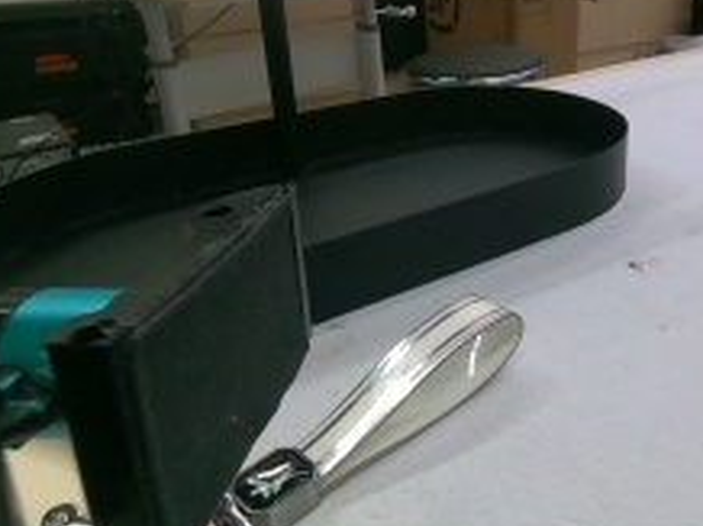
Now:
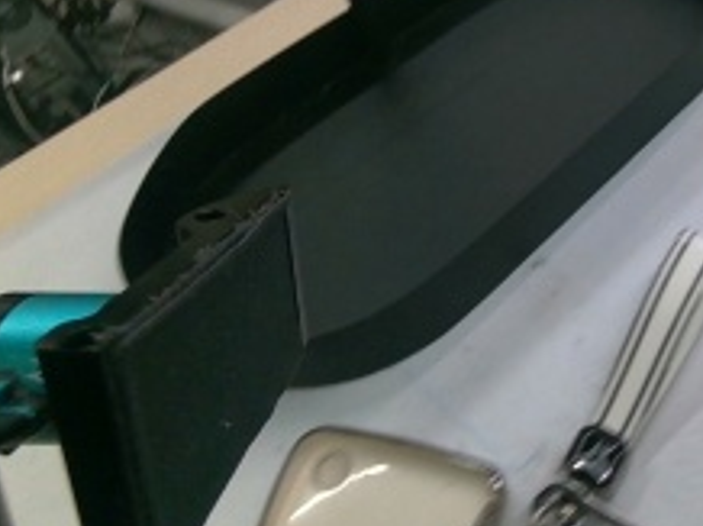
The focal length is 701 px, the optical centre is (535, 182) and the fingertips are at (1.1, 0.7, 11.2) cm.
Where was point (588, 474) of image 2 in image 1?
[256, 495]
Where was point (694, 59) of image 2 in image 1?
[555, 185]
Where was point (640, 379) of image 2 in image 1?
[363, 418]
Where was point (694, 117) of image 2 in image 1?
[554, 246]
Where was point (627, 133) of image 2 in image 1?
[468, 230]
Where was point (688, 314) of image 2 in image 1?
[438, 367]
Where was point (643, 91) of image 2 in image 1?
[489, 190]
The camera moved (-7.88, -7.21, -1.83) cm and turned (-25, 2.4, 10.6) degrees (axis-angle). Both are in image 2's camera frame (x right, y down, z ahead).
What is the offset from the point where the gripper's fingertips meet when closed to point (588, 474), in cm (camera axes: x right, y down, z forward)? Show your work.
In image 1: (256, 495)
Lens distortion: small
Corrected for the turn = (256, 495) rotated by (25, -2.4, -10.6) degrees = (282, 218)
Disparity in x = 282 - 588 = -306 px
Pixels from centre = 282 - 535 = -253 px
Depth = (focal length * move right - pixels from centre * move ahead) / disparity = (701 * (-7.88) - (-253) * (-1.83)) / (-306) = (-5523.88 - 462.99) / (-306) = -5986.87 / (-306) = 19.6 cm
Right of the camera = (x - centre x) * depth / focal length = (588 - 535) * 19.6 / 701 = 1.5 cm
Down from the camera = (y - centre y) * depth / focal length = (474 - 182) * 19.6 / 701 = 8.2 cm
From the fingertips = (right, down, depth) - fingertips = (1.5, 8.2, 19.6) - (1.1, 0.7, 11.2) = (0.4, 7.5, 8.4) cm
Between the fingers? no
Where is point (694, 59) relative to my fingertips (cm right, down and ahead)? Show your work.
In image 1: (555, 185)
Lens distortion: small
Corrected for the turn = (555, 185) rotated by (25, -2.4, -10.6) degrees = (495, -141)
Disparity in y = -141 - 59 = -200 px
Pixels from centre = -141 - 182 = -323 px
Depth = (focal length * move down - pixels from centre * move ahead) / disparity = (701 * (-7.21) - (-323) * (-1.83)) / (-200) = (-5054.21 - 591.09) / (-200) = -5645.3 / (-200) = 28.2 cm
Right of the camera = (x - centre x) * depth / focal length = (694 - 535) * 28.2 / 701 = 6.4 cm
Down from the camera = (y - centre y) * depth / focal length = (59 - 182) * 28.2 / 701 = -4.9 cm
From the fingertips = (right, down, depth) - fingertips = (6.4, -4.9, 28.2) - (1.1, 0.7, 11.2) = (5.3, -5.6, 17.0) cm
Between the fingers? no
